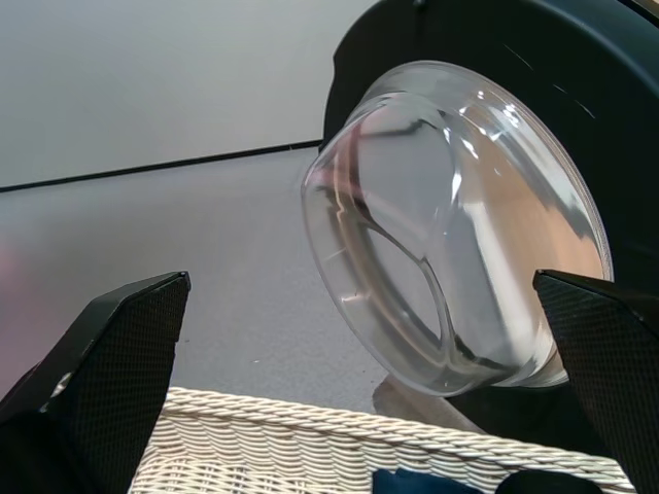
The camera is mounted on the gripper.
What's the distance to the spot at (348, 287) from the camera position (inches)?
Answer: 16.5 in.
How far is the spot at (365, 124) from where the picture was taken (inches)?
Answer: 12.9 in.
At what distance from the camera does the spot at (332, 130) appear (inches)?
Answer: 16.3 in.
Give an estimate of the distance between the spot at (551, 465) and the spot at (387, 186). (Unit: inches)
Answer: 8.9 in.
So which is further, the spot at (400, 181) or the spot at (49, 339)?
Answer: The spot at (49, 339).
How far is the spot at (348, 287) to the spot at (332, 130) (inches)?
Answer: 6.4 in.
